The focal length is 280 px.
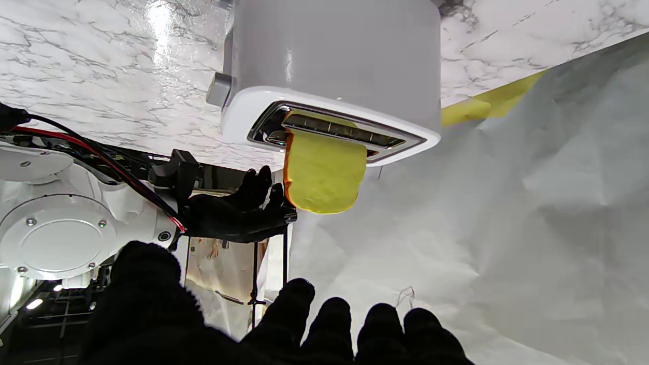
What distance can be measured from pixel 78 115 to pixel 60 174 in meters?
0.538

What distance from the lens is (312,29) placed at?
225 mm

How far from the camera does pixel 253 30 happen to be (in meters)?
0.219

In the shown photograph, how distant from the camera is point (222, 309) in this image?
1836 mm

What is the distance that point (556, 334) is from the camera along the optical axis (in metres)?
0.560

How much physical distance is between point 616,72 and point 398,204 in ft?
1.868

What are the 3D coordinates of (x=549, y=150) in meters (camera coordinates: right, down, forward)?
(0.548, -0.076, 0.698)

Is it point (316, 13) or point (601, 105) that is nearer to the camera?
point (316, 13)

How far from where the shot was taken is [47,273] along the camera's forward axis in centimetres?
22.6

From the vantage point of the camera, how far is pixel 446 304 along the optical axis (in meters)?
0.780

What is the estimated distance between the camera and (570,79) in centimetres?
70.0

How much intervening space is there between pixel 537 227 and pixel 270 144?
2.261 feet

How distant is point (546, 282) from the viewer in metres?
0.617

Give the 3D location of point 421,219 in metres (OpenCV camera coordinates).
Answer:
(0.285, 0.109, 0.836)

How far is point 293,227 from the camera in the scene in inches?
45.69

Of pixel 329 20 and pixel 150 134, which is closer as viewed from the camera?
pixel 329 20

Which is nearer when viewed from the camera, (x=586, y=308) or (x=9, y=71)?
(x=9, y=71)

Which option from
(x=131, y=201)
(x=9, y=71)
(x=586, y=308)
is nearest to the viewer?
(x=131, y=201)

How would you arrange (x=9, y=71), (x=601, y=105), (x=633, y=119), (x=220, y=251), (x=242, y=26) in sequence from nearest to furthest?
(x=242, y=26)
(x=9, y=71)
(x=633, y=119)
(x=601, y=105)
(x=220, y=251)

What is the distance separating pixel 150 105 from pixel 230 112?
448 mm

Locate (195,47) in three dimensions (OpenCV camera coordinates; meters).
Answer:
(-0.188, -0.195, 0.414)

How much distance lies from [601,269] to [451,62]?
510mm

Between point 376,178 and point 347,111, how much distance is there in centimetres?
72.3
